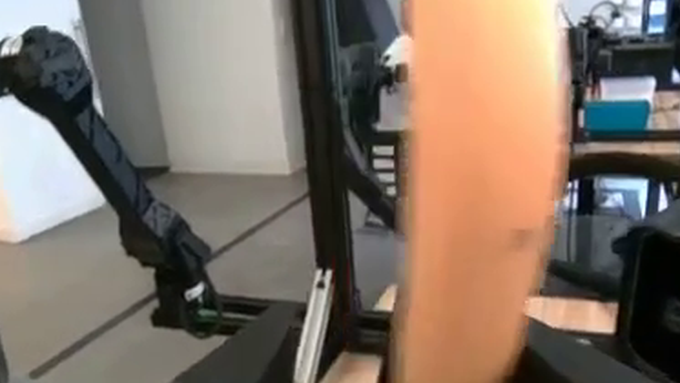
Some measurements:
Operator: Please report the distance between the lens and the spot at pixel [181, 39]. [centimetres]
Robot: 470 cm, roughly.
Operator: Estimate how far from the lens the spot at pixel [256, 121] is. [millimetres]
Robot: Its depth is about 4707 mm.
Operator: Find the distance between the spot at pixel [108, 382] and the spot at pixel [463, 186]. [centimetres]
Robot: They're about 253 cm apart.
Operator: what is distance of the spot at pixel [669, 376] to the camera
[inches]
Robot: The depth is 5 in.
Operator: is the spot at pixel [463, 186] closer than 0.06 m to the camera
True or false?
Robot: false
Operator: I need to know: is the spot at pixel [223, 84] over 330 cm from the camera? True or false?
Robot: true
